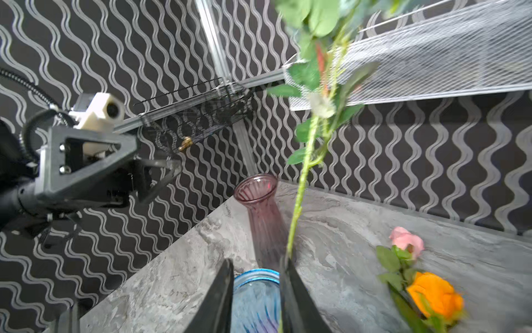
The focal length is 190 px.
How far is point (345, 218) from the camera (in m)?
0.537
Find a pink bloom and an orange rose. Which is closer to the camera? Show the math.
Pink bloom: pixel (401, 237), depth ≈ 40.0 cm
Orange rose: pixel (429, 287), depth ≈ 31.1 cm
Comparison: 31.1 < 40.0
Closer: orange rose
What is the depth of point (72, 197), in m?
0.170
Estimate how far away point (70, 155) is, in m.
0.179
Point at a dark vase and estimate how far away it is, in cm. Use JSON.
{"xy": [255, 190], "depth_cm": 43.1}
